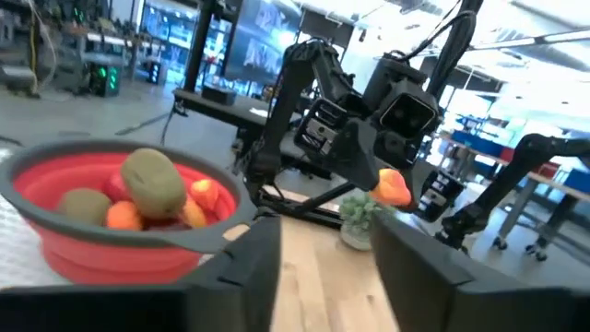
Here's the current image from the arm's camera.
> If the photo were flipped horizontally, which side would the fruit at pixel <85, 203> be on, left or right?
right
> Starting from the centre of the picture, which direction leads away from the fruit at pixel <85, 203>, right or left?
right
